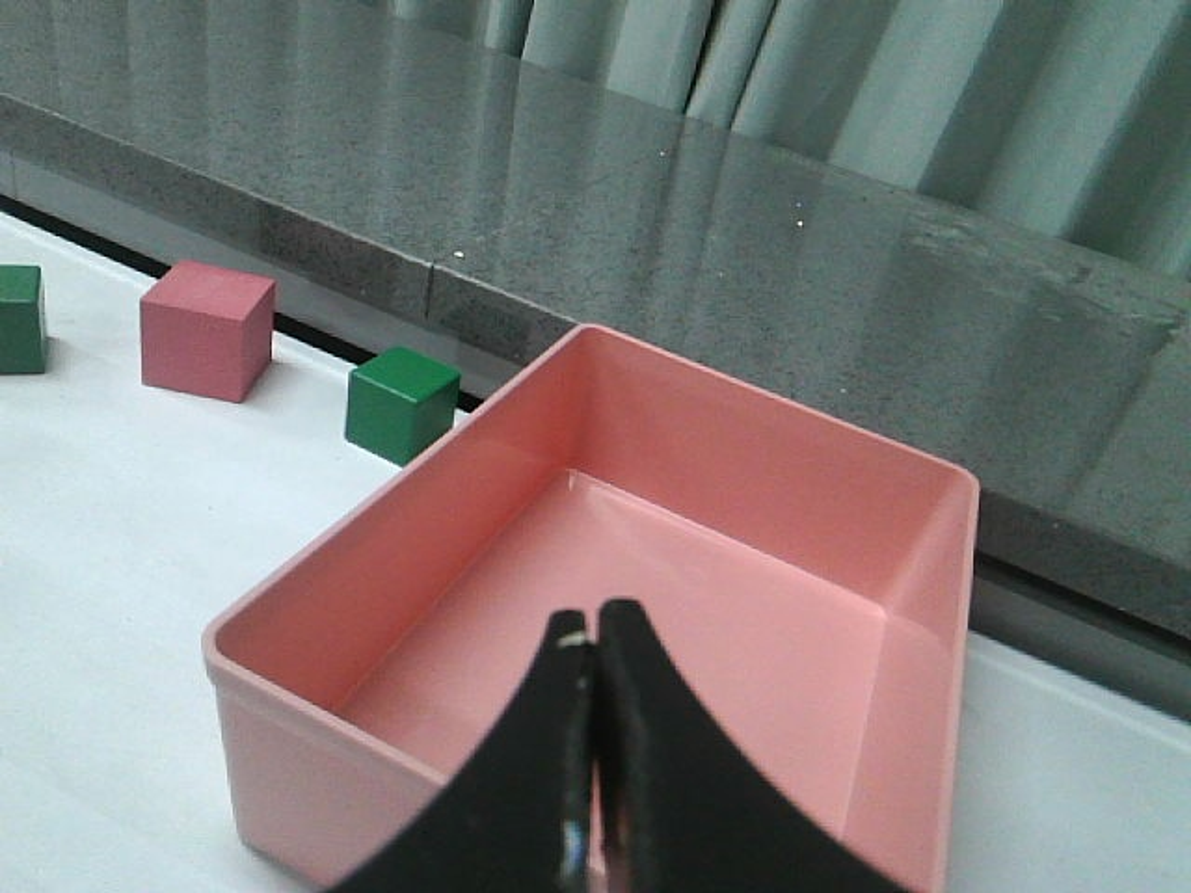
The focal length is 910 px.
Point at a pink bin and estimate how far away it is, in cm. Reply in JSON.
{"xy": [791, 547], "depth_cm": 54.7}
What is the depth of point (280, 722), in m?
0.286
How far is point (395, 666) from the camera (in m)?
0.418
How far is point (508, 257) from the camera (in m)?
0.616
